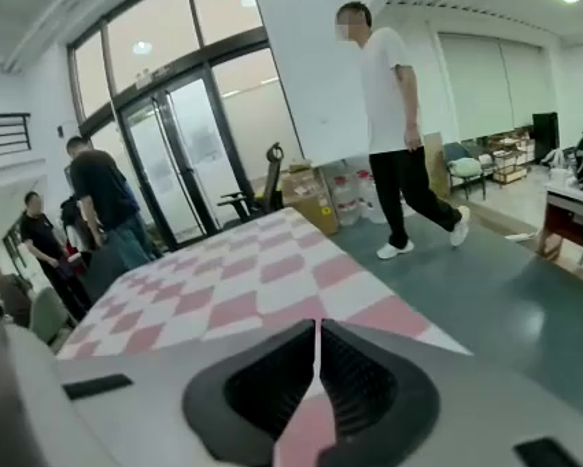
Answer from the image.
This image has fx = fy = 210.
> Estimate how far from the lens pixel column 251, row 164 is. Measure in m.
Pixel column 251, row 164 appears at a camera distance of 2.970 meters.
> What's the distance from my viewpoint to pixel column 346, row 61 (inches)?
In camera coordinates, pixel column 346, row 61 has a depth of 82.8 inches.
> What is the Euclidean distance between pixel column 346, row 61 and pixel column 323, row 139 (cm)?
As the crow flies, pixel column 346, row 61 to pixel column 323, row 139 is 110.4 centimeters.
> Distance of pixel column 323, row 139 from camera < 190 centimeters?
no
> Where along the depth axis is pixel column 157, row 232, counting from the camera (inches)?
Pixel column 157, row 232 appears at a camera distance of 131.8 inches.
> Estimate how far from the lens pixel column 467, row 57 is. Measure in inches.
Pixel column 467, row 57 sits 76.7 inches from the camera.
